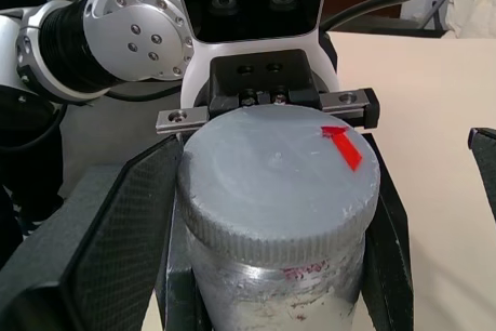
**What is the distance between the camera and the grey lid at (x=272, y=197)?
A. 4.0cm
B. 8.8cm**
B. 8.8cm

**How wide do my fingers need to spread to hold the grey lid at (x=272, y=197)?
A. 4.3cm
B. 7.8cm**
A. 4.3cm

